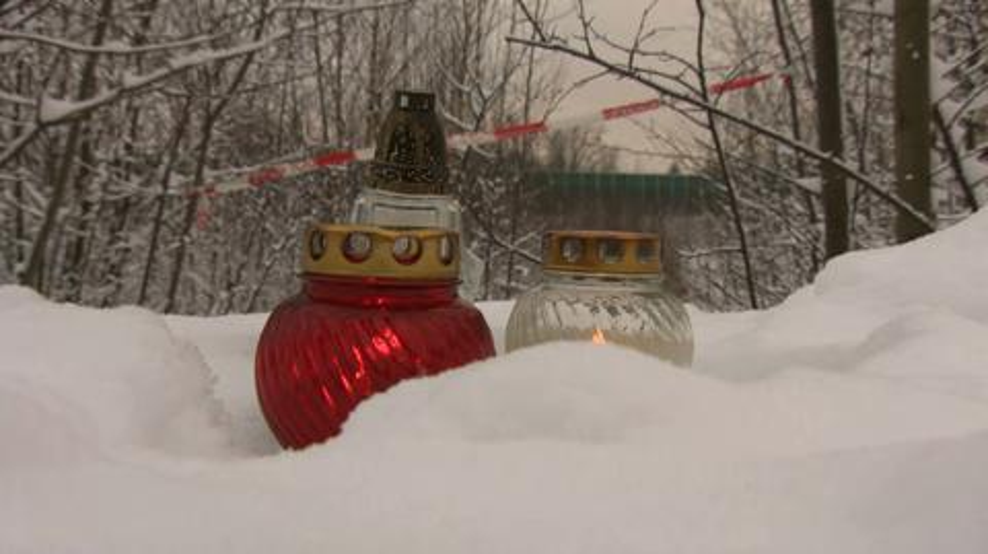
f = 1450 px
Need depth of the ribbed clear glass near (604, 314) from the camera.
818mm

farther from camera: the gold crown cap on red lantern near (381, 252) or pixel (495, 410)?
the gold crown cap on red lantern near (381, 252)

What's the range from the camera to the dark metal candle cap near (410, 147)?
876mm

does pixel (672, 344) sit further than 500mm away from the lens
yes

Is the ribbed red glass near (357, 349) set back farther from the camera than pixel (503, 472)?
yes

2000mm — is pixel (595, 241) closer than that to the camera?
yes

